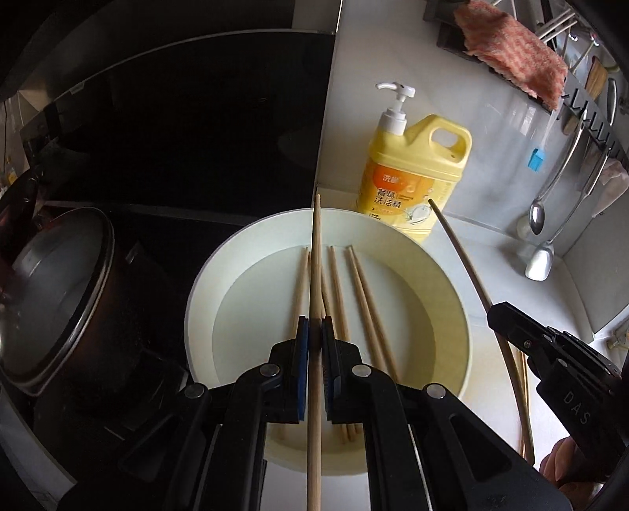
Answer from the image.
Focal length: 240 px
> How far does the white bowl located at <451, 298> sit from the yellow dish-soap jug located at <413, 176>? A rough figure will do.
roughly 6 inches
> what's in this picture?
a black gripper holds a wooden chopstick over a big white bowl with more chopsticks in it, with a yellow pump bottle behind and a lidded pot to the left.
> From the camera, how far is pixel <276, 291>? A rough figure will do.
roughly 11 inches
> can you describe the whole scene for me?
two black grippers are each holding a wooden chopstick around a large whitish bowl that has several more chopsticks in it. behind the bowl is a yellow pump bottle with an orange label, and a dark pot with a lid sits on the left. metal spoons and other utensils hang from a rack on the wall at the right, along with a pinkish cloth.
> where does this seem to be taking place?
on a kitchen counter
